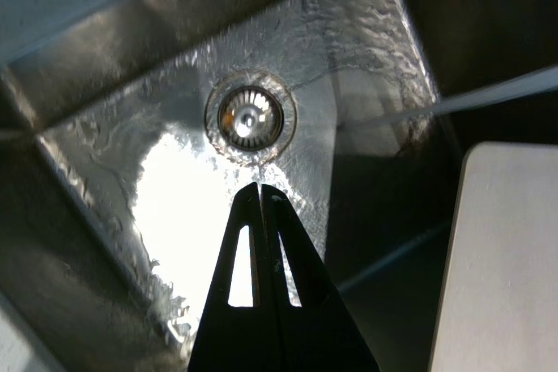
How much jaw opening does the drain at (251, 108) require? Reply in plain English.
It measures about 4.4 in.
